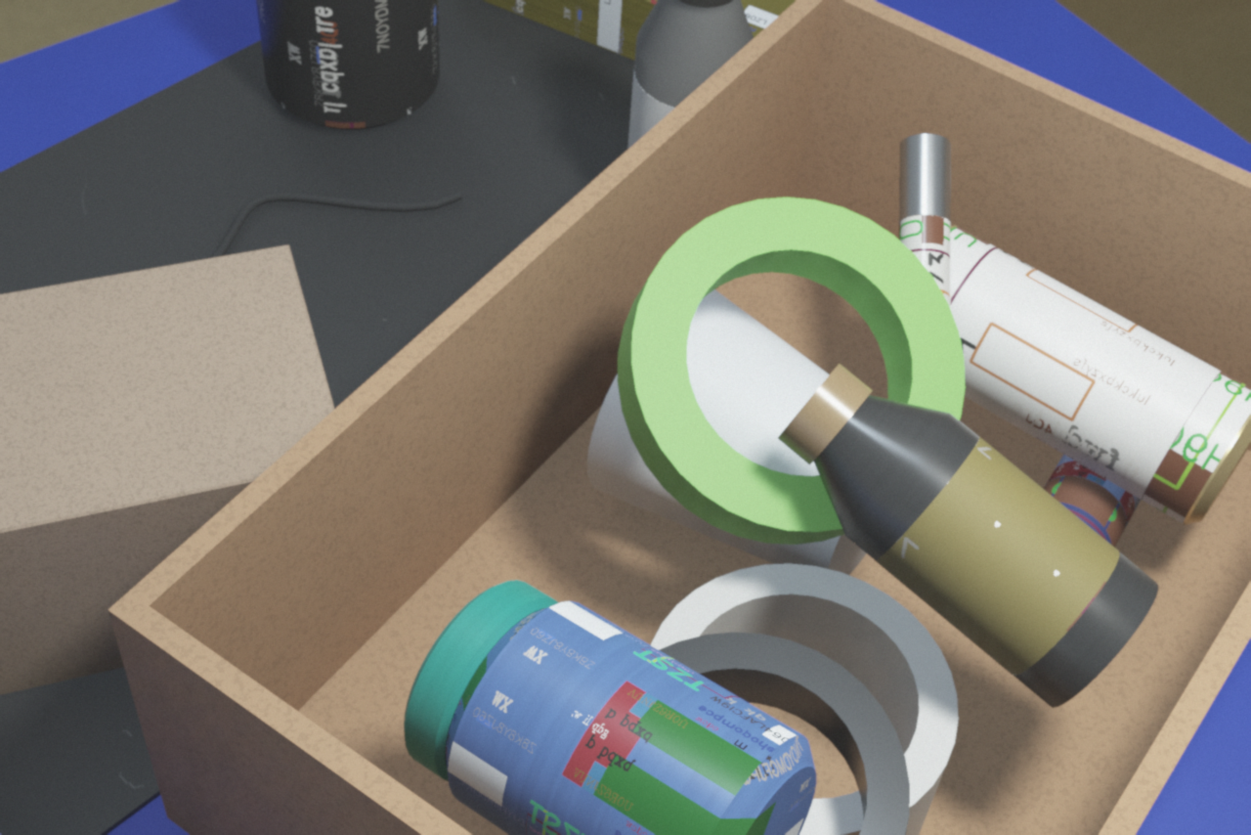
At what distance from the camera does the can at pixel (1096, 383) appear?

62.3 cm

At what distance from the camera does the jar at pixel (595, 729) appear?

46.5 cm

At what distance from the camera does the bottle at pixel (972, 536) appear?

52.3 cm

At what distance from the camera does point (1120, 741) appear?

62.3 cm

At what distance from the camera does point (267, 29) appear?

78.3 cm

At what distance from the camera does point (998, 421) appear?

71.5 cm

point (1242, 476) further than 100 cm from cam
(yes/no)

no

